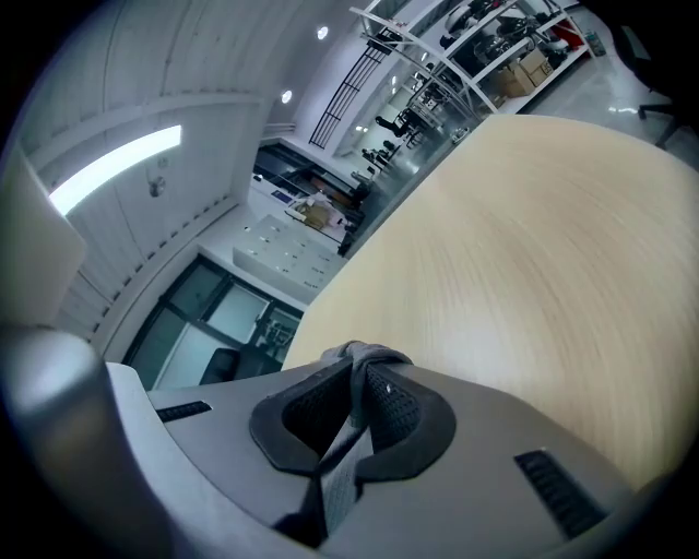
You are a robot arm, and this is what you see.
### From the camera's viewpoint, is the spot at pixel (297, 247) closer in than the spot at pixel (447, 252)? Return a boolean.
False

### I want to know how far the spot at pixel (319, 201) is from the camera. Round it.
3.4 meters

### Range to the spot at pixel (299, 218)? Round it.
3.1 meters

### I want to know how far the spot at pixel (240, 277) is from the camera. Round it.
2.3 meters

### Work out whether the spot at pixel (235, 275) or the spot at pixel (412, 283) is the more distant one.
The spot at pixel (235, 275)

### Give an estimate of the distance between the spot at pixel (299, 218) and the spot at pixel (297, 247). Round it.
1.0 meters

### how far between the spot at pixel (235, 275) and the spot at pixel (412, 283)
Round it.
2.9 meters

